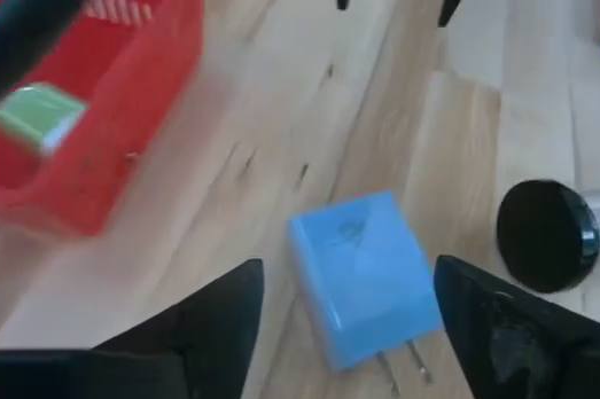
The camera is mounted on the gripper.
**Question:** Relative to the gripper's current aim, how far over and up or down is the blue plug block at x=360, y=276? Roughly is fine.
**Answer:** right 1 centimetre / down 2 centimetres

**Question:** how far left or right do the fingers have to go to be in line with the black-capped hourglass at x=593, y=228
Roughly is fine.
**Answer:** right 9 centimetres

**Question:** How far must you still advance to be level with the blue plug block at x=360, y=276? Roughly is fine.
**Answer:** 3 centimetres

